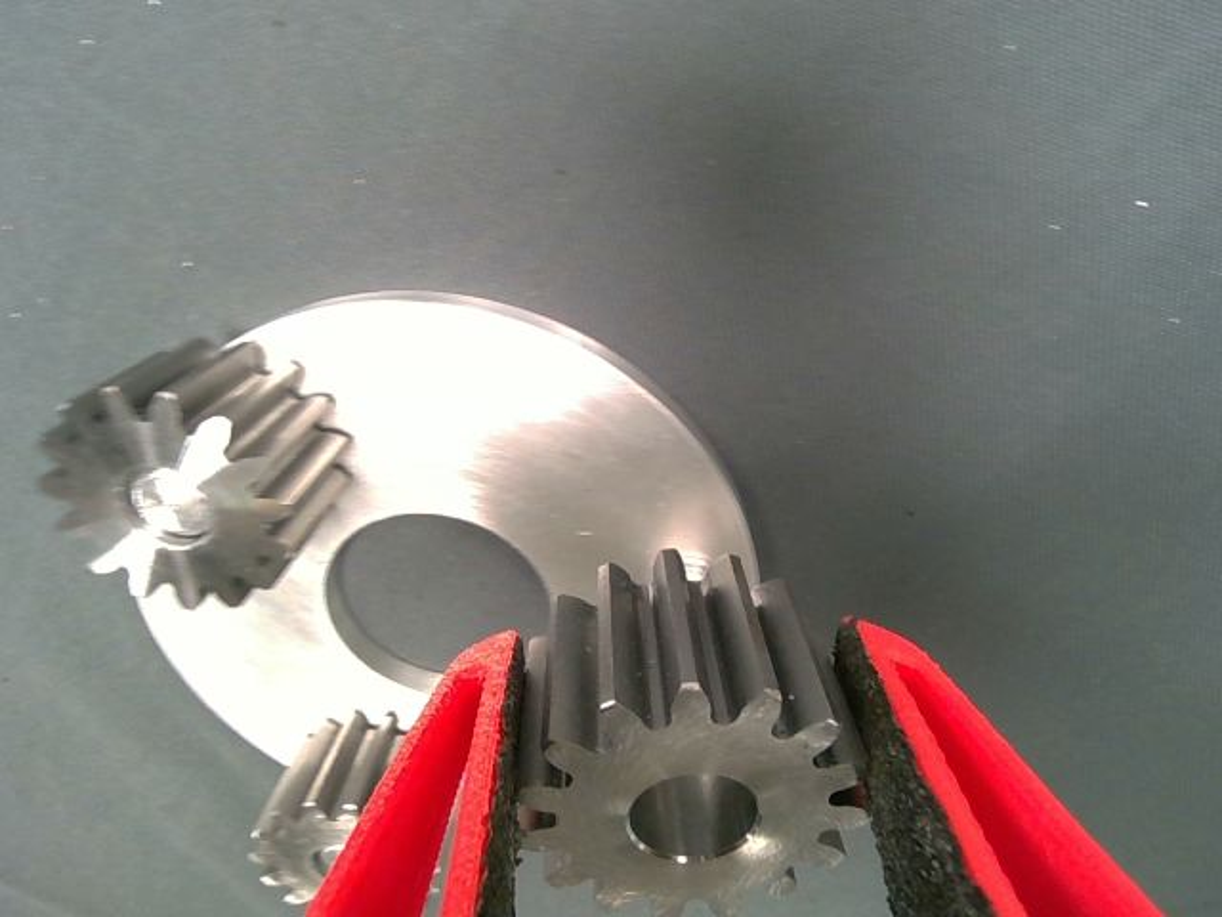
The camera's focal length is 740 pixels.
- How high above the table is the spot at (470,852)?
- 3.7 inches.
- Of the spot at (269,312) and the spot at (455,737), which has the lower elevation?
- The spot at (269,312).
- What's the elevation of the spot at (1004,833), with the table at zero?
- 3.4 inches.
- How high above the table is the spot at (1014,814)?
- 3.4 inches.
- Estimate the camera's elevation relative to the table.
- 5.2 inches.
